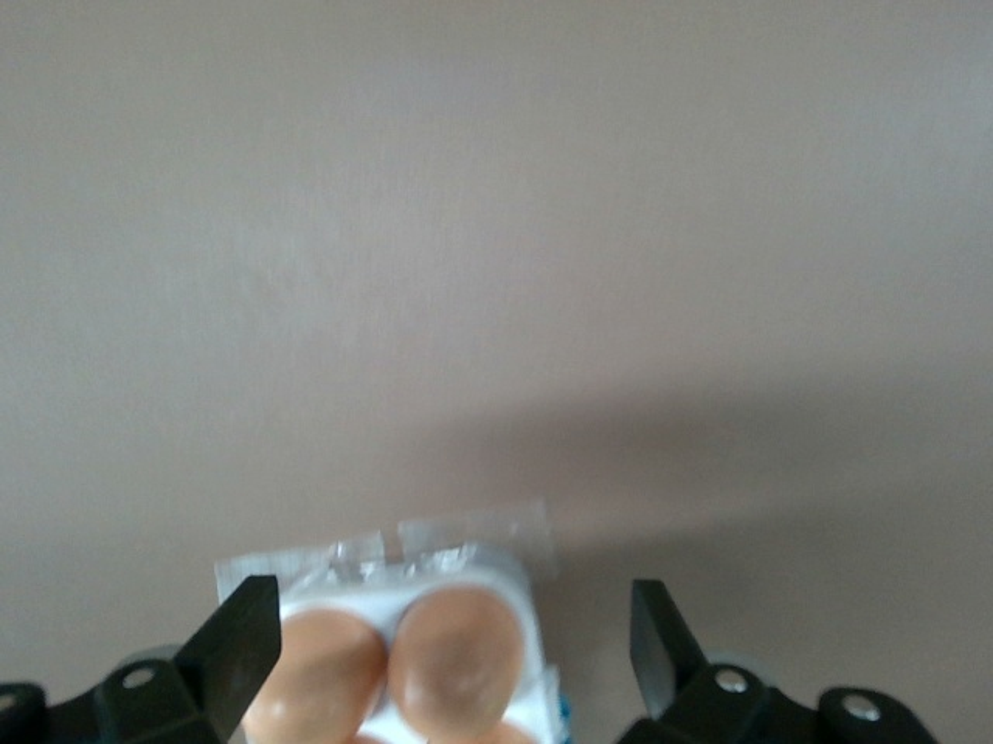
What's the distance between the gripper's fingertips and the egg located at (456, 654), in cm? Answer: 2.9 centimetres.
